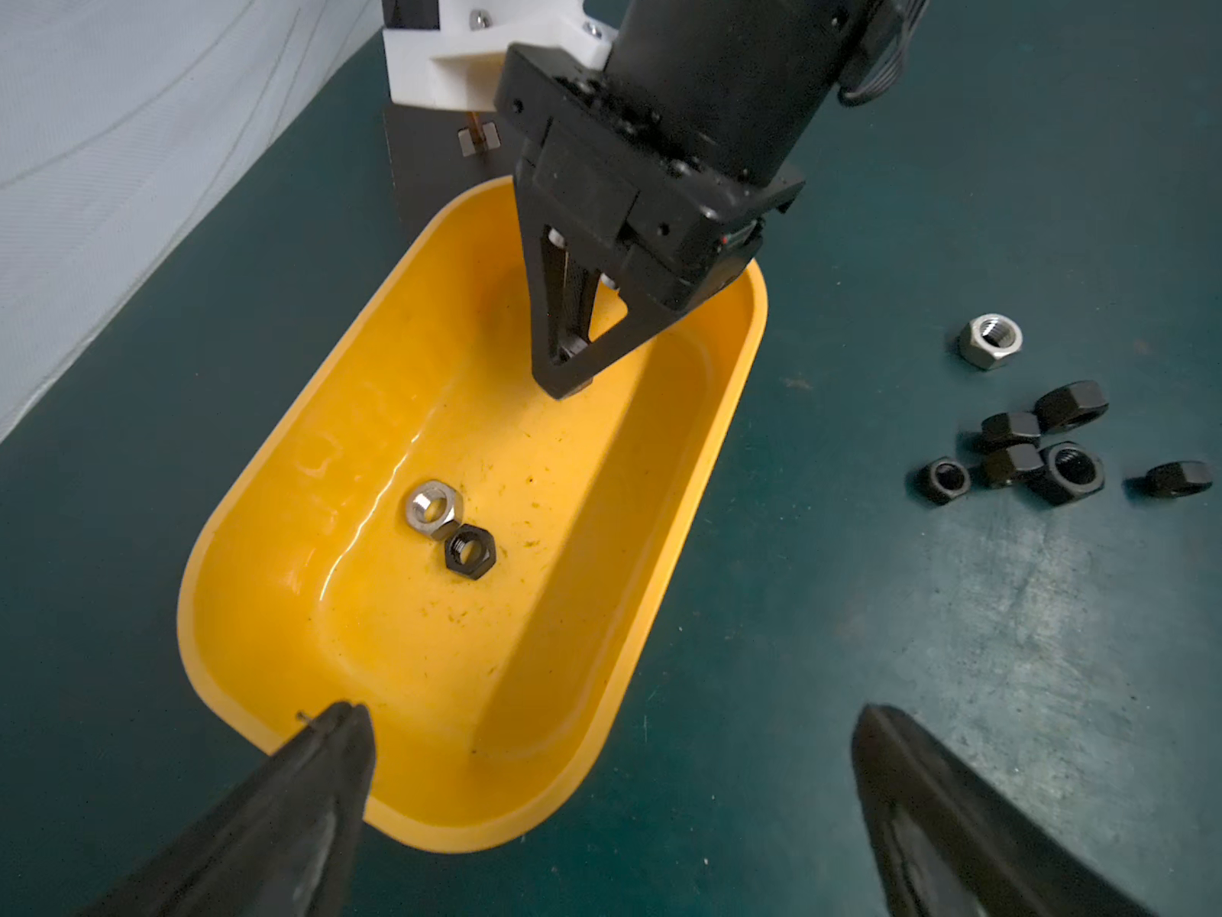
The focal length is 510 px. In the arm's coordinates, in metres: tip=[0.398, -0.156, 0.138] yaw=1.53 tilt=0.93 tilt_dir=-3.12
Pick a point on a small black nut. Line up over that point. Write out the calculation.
Small black nut: pixel (1015, 463)
Where the gripper would land: (639, 725)
Error right in the image ≈ 0.167 m
Error up in the image ≈ 0.094 m
Image right, in the arm's axes = (cos(yaw), sin(yaw)) = (cos(1.53), sin(1.53)) = (0.041, 0.999)
Image up, in the arm's axes = (-sin(yaw), cos(yaw)) = (-0.999, 0.041)
Move = error right × image right + error up × image up = 0.167 × (0.041, 0.999) + 0.094 × (-0.999, 0.041) = (-0.087, 0.171) m
New position = tip + move = (0.398, -0.156) + (-0.087, 0.171) = (0.311, 0.015) m
Length of the move = √((-0.087)² + 0.171²) = 0.192 m
Lined up before moving (within 0.02 m)? 0.192 ≥ 0.02, so no
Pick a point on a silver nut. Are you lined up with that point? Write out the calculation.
Silver nut: pixel (990, 338)
Where the gripper would land: (639, 725)
Error right in the image ≈ 0.188 m
Error up in the image ≈ 0.167 m
Image right, in the arm's axes = (cos(yaw), sin(yaw)) = (cos(1.53), sin(1.53)) = (0.041, 0.999)
Image up, in the arm's axes = (-sin(yaw), cos(yaw)) = (-0.999, 0.041)
Move = error right × image right + error up × image up = 0.188 × (0.041, 0.999) + 0.167 × (-0.999, 0.041) = (-0.159, 0.195) m
New position = tip + move = (0.398, -0.156) + (-0.159, 0.195) = (0.239, 0.039) m
Length of the move = √((-0.159)² + 0.195²) = 0.252 m
Lined up (within 0.02 m)? 0.252 ≥ 0.02, so no
